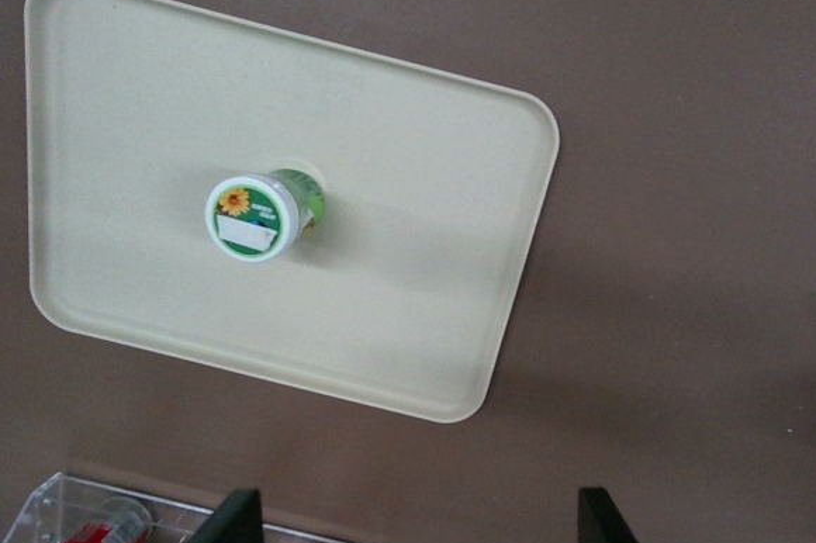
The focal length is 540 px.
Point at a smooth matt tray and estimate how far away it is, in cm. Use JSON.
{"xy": [161, 97], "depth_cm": 39.3}
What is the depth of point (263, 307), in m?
0.442
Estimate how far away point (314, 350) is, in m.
0.453
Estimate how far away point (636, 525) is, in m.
0.497
